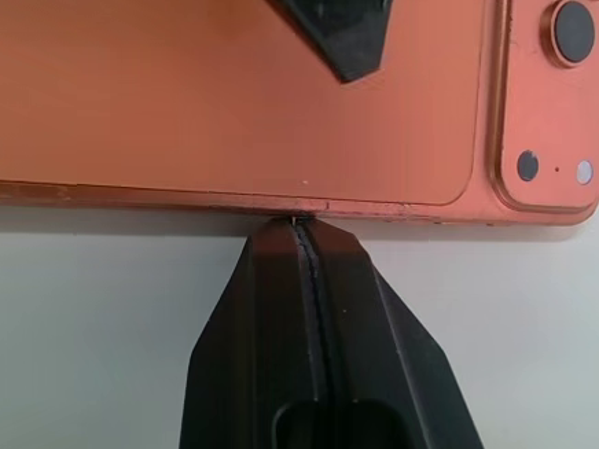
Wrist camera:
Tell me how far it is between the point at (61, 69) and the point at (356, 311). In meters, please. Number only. 0.055
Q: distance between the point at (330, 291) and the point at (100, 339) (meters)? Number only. 0.040
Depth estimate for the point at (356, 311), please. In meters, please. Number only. 0.068
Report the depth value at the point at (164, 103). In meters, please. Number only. 0.083
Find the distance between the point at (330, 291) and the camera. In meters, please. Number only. 0.071
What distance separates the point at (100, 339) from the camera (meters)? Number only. 0.086
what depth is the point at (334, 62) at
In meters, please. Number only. 0.081
